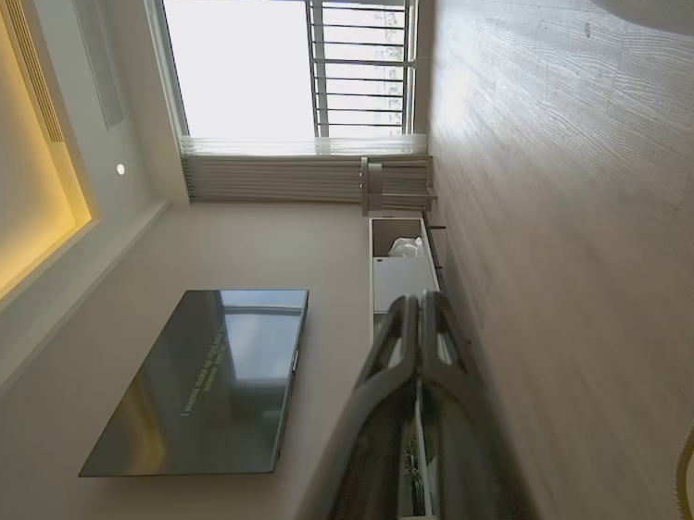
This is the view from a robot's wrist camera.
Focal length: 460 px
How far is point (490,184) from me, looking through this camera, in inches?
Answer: About 70.8 inches
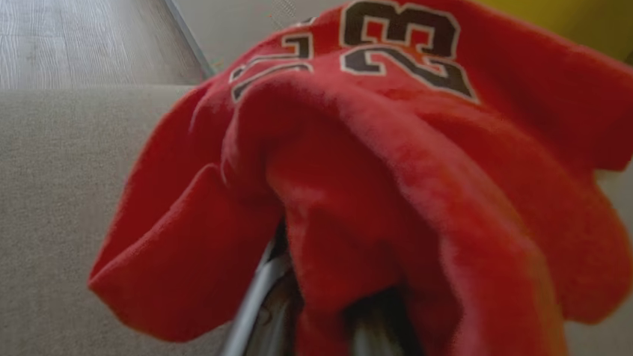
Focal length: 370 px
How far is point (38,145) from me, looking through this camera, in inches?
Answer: About 8.5 inches
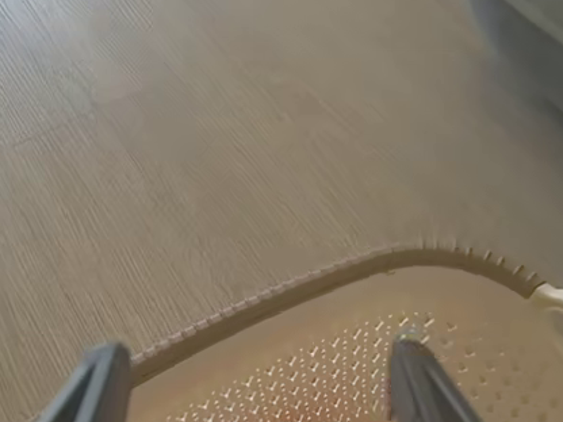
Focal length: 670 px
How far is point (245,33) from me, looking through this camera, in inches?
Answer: About 26.3 inches
